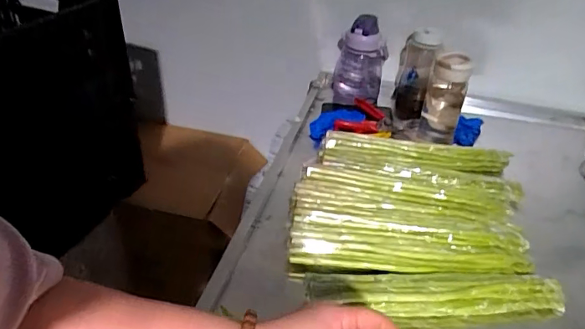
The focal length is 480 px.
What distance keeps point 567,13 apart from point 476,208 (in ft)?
2.093

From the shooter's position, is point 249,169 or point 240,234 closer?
point 240,234

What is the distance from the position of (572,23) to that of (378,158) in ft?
2.160

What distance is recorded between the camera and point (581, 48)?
46.72 inches

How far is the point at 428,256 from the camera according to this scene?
0.709m

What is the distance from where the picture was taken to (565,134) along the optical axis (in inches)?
43.75

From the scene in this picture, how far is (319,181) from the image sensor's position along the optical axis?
82.6 centimetres

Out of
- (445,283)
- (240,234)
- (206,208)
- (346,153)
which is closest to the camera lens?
(445,283)

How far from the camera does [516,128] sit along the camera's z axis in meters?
1.131

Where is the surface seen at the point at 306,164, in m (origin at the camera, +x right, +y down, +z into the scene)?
(0.025, 0.000, 0.847)

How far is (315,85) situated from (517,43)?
1.705 feet

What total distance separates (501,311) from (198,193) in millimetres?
867

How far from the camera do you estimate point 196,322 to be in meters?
0.361

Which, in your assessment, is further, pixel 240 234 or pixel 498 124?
pixel 498 124

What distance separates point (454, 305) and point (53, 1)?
0.904m

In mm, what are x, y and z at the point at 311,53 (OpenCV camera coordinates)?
(50, -288, 1235)

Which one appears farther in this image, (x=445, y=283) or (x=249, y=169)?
(x=249, y=169)

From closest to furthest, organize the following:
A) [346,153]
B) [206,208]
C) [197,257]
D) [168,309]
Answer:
[168,309] < [346,153] < [197,257] < [206,208]

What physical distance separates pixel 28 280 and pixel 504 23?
114.6 centimetres

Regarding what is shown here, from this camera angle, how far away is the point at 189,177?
1337mm

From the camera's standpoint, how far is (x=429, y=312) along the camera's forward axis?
652mm

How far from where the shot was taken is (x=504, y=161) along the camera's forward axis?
36.60 inches

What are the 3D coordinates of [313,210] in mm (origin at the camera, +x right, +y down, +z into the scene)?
(33, 73, 758)
